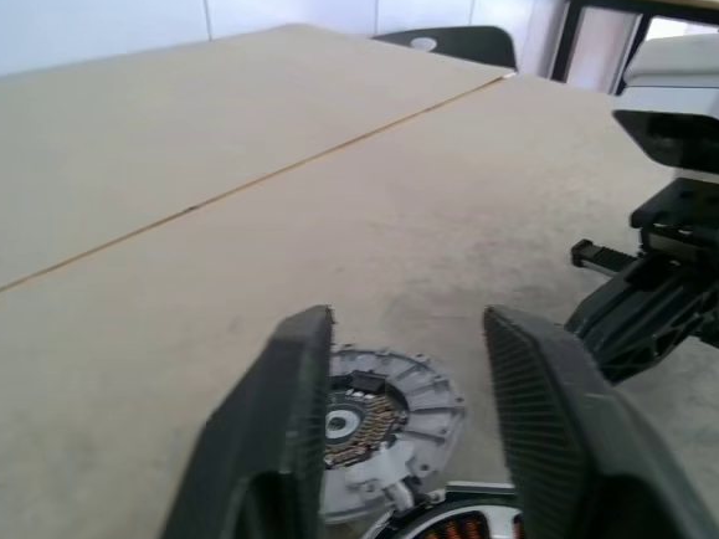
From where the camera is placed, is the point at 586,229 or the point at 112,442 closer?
the point at 112,442

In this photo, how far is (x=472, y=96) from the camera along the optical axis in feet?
1.727

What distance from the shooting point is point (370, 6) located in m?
0.898

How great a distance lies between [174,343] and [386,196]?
17.7 cm

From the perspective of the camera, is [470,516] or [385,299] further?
[385,299]

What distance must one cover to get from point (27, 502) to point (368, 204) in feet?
0.782

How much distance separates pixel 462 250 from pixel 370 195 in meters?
0.083

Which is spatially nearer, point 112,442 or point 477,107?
point 112,442

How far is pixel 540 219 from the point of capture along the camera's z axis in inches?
12.74

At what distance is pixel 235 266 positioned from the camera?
272mm

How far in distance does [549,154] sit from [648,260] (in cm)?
23.3

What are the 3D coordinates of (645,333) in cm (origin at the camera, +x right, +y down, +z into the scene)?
(10.3, 2.3, 17.3)

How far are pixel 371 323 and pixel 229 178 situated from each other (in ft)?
0.583

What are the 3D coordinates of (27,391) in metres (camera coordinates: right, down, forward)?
(-0.139, 0.051, 0.202)

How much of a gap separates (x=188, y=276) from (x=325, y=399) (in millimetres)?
206

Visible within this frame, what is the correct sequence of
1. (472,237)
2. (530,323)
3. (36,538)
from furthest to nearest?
(472,237) → (36,538) → (530,323)

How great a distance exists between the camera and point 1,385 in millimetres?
205

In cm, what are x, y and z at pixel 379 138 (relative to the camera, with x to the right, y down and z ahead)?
(1.7, -11.3, 42.1)

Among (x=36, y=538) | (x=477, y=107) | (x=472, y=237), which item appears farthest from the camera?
(x=477, y=107)

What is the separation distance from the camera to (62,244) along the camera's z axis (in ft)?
0.935

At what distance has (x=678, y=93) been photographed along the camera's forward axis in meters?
0.163

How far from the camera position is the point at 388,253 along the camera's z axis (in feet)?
0.942

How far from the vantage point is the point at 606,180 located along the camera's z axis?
0.374m
